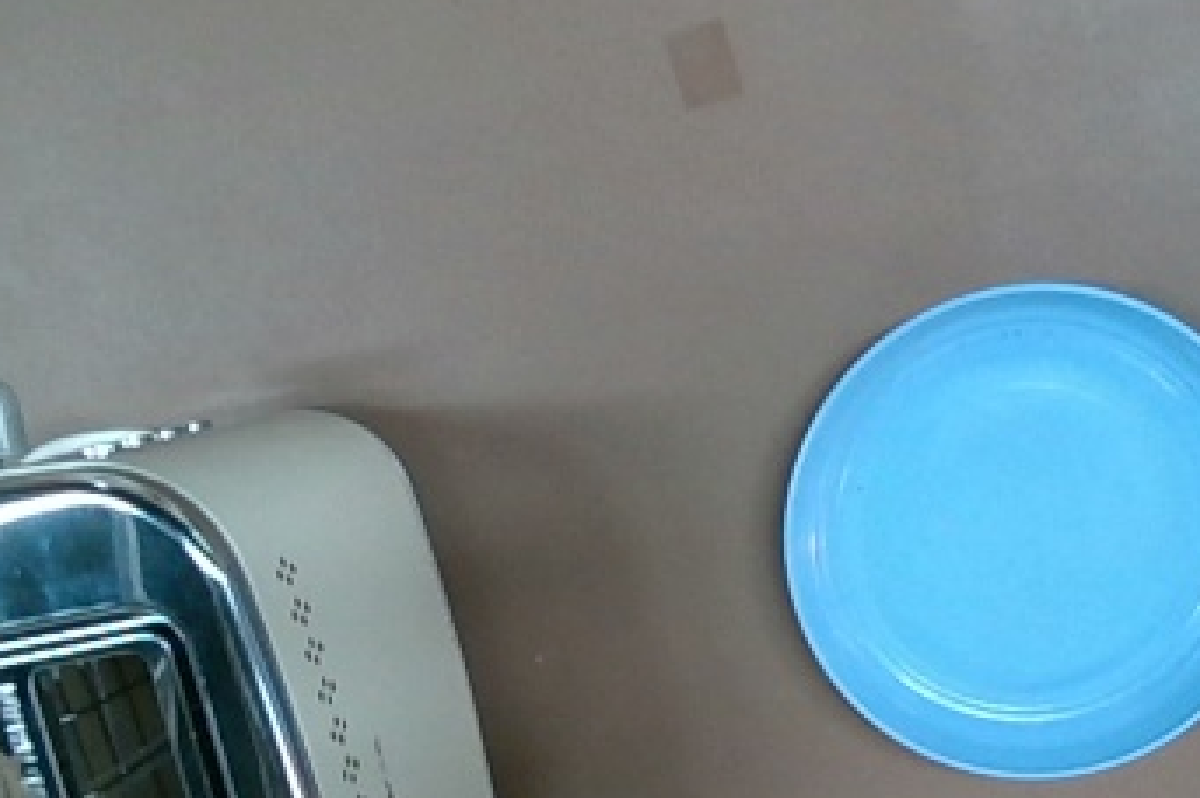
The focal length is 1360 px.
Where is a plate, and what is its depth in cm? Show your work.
Position in the image: (1040, 502)
Edges: (1037, 285), (1037, 778)
Size in pixels = 778 - 285 = 493 px
True size ≈ 19.9 cm
Distance = focal length × true size / size in pixels = 1360 × 19.9 / 493 = 54.9 cm
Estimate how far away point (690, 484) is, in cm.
55.6
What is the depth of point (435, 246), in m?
0.542
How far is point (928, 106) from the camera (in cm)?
52.7
